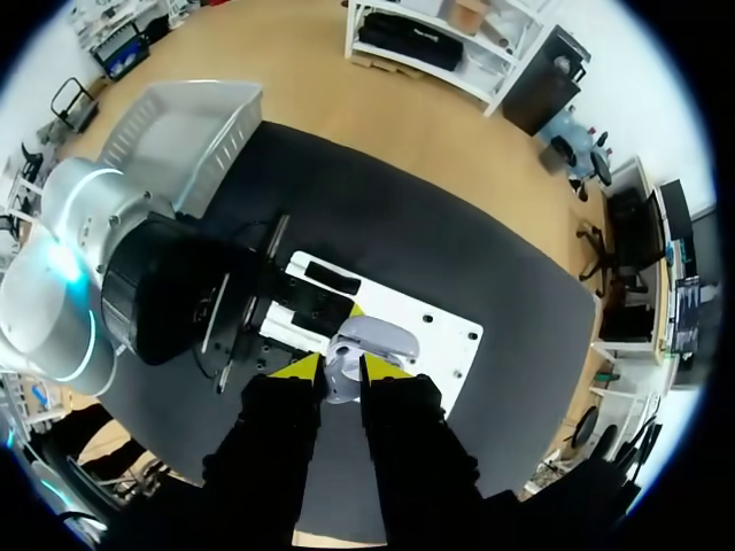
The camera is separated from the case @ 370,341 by 13 cm.
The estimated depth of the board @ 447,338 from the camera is 32 cm.
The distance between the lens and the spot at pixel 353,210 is 34 cm.
